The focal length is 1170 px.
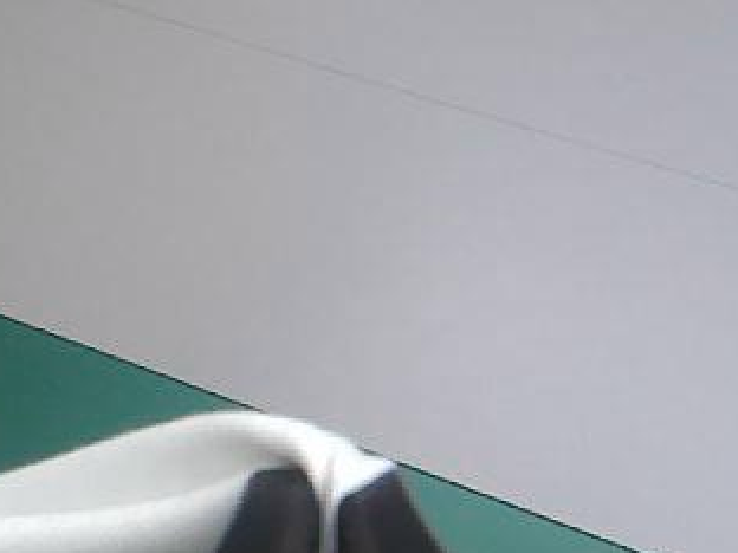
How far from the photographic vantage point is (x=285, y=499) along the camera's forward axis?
10.8cm

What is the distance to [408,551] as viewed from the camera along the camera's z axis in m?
0.100

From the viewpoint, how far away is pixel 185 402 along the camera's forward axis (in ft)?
2.160

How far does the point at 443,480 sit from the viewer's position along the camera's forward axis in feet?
2.121

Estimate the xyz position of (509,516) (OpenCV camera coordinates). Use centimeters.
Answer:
(7.5, 12.9, 63.7)

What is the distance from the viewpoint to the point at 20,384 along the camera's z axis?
65.0 centimetres

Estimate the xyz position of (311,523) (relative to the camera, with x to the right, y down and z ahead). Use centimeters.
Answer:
(-0.5, 2.2, 10.7)

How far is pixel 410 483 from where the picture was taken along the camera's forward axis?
25.34 inches

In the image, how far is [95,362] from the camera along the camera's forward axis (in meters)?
0.671

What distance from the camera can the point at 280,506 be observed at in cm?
10.7

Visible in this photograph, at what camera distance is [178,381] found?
0.670m
